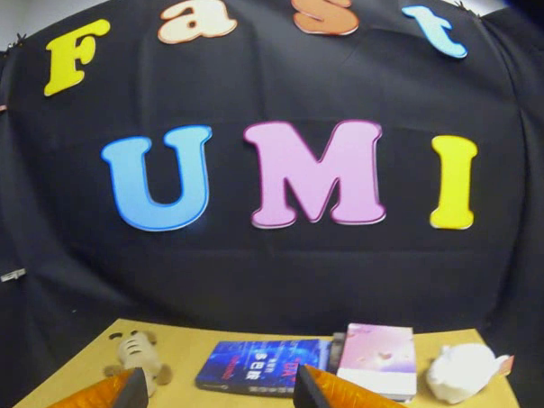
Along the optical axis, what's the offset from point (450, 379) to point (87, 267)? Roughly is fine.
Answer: 48 cm
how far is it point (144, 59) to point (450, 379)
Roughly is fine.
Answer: 122 cm
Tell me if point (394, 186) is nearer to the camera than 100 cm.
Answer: yes
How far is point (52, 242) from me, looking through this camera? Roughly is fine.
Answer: 85 cm
